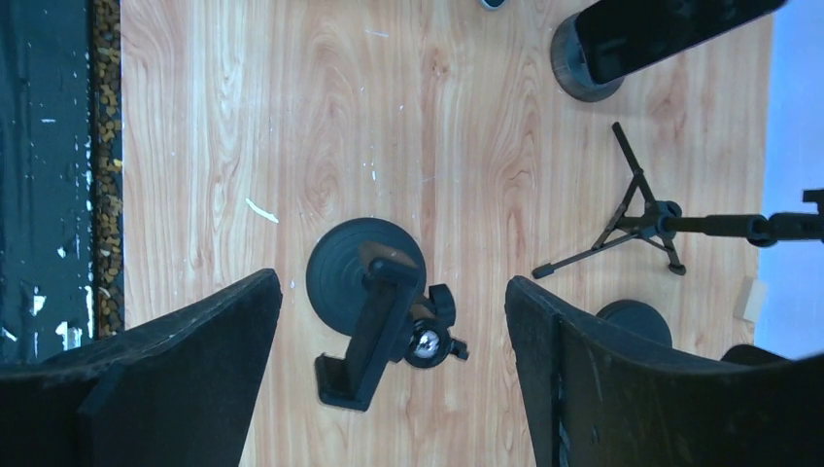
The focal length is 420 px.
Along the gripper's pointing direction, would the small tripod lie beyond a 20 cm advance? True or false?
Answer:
false
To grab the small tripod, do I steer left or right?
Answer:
right
